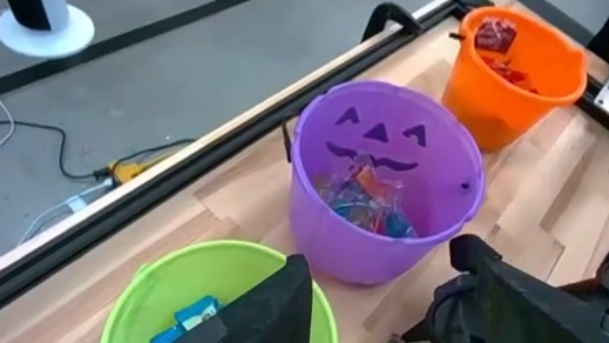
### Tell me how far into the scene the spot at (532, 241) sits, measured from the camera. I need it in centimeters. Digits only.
52.1

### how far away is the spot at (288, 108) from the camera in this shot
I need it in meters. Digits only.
0.563

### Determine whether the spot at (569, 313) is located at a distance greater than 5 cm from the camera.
yes

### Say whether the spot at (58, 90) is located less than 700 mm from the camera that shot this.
no

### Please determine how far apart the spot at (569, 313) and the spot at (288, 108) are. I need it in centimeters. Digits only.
50.8

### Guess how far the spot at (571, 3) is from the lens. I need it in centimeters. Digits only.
262.5

